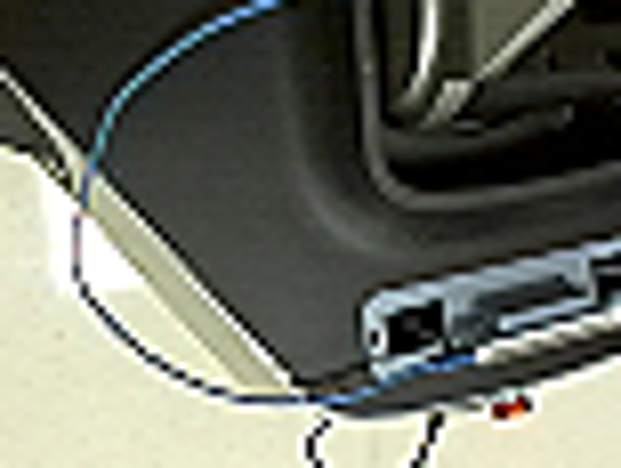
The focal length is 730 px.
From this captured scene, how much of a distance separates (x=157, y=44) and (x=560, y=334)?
0.293 metres

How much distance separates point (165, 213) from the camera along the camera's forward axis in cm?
38.7

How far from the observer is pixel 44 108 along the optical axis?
370 mm

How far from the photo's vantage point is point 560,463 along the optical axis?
0.986m

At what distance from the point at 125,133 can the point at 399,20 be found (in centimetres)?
15.0

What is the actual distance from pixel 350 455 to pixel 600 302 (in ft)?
1.489

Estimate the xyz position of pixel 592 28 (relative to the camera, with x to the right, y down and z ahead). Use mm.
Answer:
(128, -93, 325)

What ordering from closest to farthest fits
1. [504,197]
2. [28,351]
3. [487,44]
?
[487,44], [504,197], [28,351]

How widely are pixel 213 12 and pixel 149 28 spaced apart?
0.112 ft

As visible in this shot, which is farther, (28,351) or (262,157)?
(28,351)

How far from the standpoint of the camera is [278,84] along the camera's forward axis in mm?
395

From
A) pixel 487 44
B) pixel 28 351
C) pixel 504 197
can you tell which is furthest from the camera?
pixel 28 351

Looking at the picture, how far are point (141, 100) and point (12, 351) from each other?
41.9 cm

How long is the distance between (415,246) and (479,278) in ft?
0.171

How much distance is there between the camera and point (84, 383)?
0.730 meters

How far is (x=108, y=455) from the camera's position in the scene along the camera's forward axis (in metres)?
0.752

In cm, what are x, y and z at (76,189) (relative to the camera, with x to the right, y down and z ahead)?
(-14.2, -2.7, 45.5)

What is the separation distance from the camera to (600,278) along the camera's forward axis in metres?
0.493

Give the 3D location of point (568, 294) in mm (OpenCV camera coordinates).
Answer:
(173, 41, 480)

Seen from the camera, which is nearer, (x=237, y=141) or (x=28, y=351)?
(x=237, y=141)

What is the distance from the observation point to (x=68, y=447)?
0.739m

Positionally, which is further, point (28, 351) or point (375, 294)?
point (28, 351)

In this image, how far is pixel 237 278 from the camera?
0.401 meters
